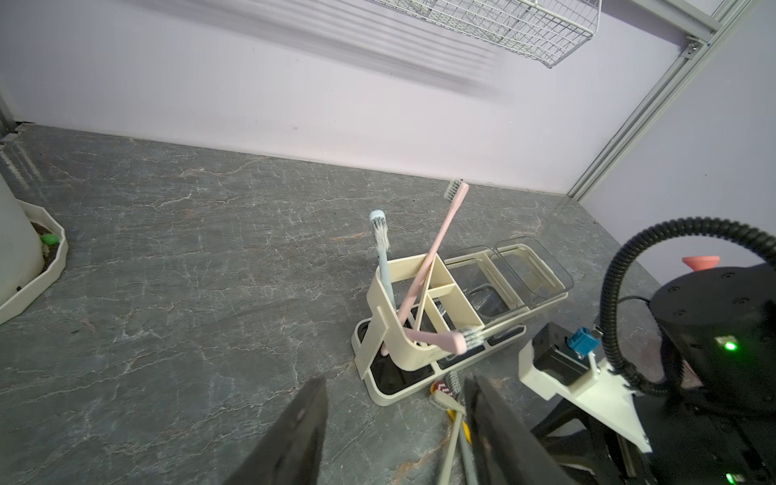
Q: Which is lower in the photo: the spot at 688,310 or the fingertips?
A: the fingertips
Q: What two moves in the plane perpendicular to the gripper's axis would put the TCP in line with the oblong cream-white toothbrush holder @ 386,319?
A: 0.2 in to the left; 2.5 in down
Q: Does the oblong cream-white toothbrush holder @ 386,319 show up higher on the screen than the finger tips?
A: yes
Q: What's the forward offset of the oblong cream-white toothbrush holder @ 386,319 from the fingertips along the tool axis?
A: 4.2 in
